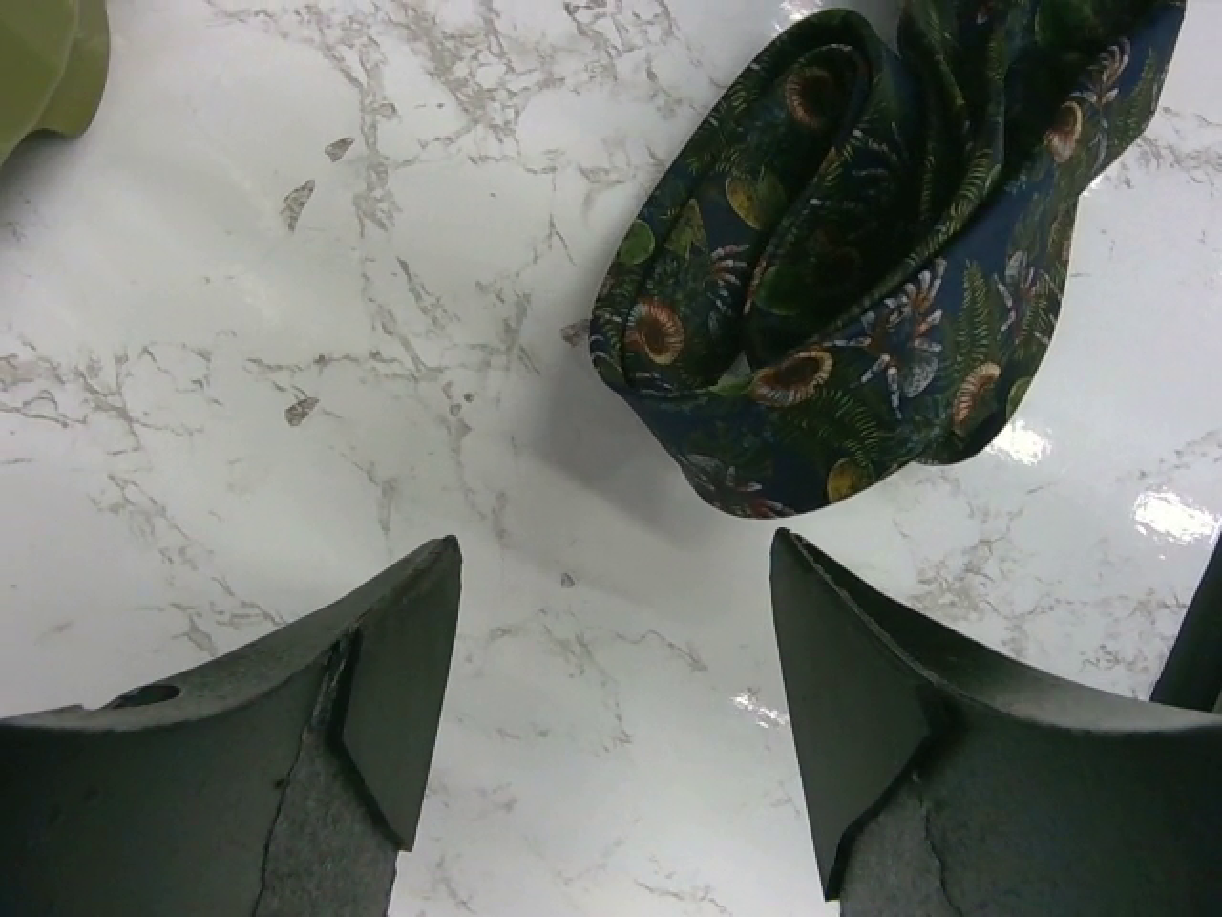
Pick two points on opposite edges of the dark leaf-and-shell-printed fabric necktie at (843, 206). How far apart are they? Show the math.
Actual size ≈ 11.3 cm
Endpoints: (690, 137), (1060, 305)
Size in pixels = √((1060 − 690)² + (305 − 137)²) = 406 px
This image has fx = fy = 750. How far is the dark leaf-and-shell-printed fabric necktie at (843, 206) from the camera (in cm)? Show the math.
Distance from the camera = focal length × actual size ÷ size in pixels = 750 × 11.3 ÷ 406 = 20.9 cm
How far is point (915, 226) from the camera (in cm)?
20.1
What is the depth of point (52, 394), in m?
0.216
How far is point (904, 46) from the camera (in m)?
0.211
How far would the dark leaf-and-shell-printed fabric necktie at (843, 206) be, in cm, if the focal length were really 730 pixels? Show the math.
Distance from the camera = focal length × actual size ÷ size in pixels = 730 × 11.3 ÷ 406 = 20.3 cm
